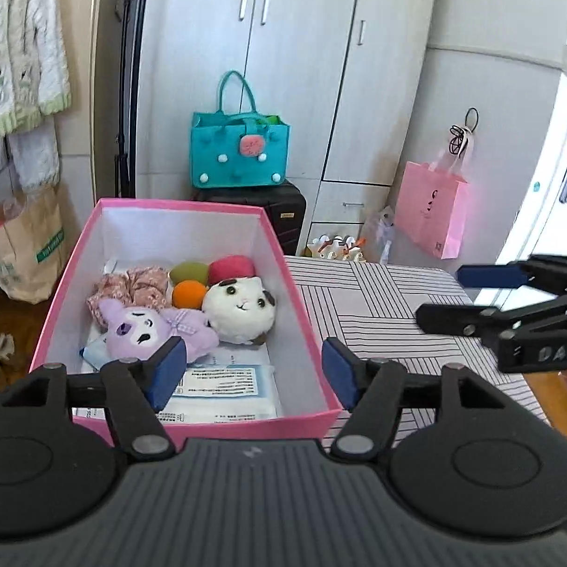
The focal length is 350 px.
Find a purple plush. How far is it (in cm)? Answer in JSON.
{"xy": [138, 332], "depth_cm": 28.2}
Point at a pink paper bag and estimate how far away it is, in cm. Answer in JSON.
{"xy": [433, 197], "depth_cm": 102.7}
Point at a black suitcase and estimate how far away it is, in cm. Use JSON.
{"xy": [283, 203], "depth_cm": 106.8}
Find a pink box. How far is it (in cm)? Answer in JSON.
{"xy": [167, 232], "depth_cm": 42.0}
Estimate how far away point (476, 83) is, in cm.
85.6
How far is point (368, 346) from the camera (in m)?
0.404
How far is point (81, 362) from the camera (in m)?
0.305
